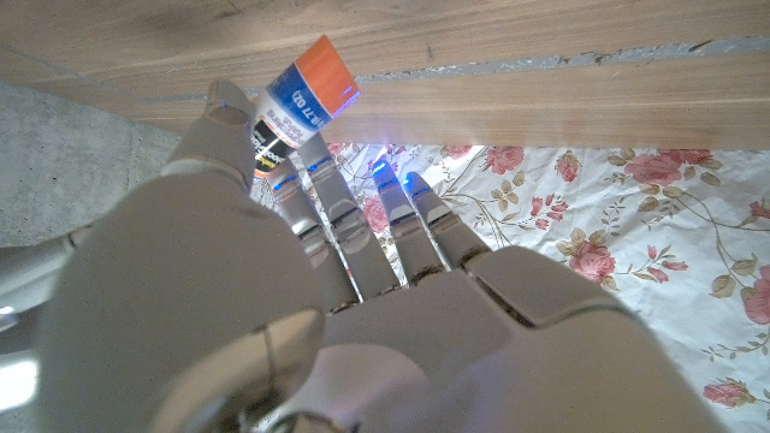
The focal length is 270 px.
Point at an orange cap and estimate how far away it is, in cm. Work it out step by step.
Pixel: (321, 67)
Edge pixels: (311, 87), (344, 66)
Apparent size = √((344 − 311)² + (87 − 66)²) = 39 px
Physical size ≈ 1.7 cm
Distance from the camera = focal length × physical size ÷ apparent size = 270 × 1.7 ÷ 39 = 11.8 cm
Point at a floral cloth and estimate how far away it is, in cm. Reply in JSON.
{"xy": [647, 217], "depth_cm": 39.4}
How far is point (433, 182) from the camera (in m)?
0.54
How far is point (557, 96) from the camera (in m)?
0.29
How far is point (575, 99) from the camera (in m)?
0.29
